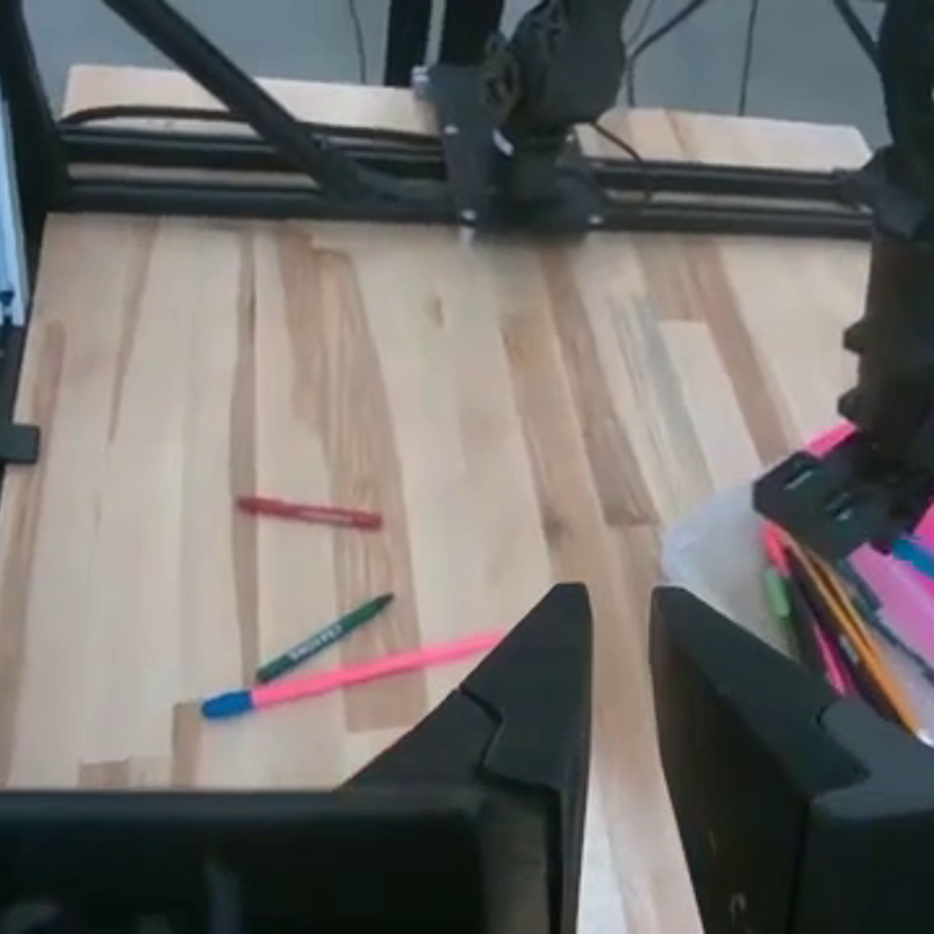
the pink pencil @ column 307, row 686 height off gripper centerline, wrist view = 8.4 in down
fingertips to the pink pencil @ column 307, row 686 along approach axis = 11.5 in
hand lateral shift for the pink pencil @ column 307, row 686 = 5.4 in to the left
